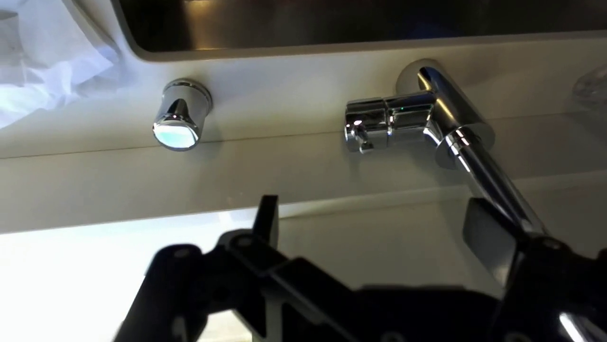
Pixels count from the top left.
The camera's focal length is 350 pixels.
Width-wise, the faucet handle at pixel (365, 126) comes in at 4 centimetres.
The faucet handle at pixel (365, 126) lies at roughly 31 centimetres from the camera.
